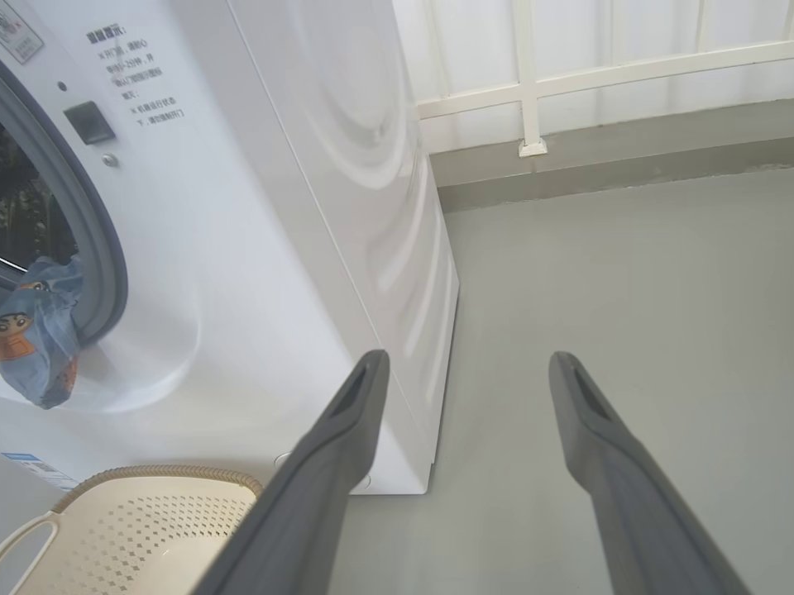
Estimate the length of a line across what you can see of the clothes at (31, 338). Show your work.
Physical span ≈ 13.3 cm
Endpoints: (28, 400), (37, 259)
Span in pixels = √((37 − 28)² + (400 − 259)²) = 141 px
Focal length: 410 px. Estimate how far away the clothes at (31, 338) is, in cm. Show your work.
Depth = focal length × physical span ÷ span in pixels = 410 × 13.3 ÷ 141 = 38.7 cm
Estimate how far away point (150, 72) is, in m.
0.199
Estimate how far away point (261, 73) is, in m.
0.245
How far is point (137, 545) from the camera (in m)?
0.516
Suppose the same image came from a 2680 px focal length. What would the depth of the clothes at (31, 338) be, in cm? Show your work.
Depth = focal length × physical span ÷ span in pixels = 2680 × 13.3 ÷ 141 = 252.8 cm
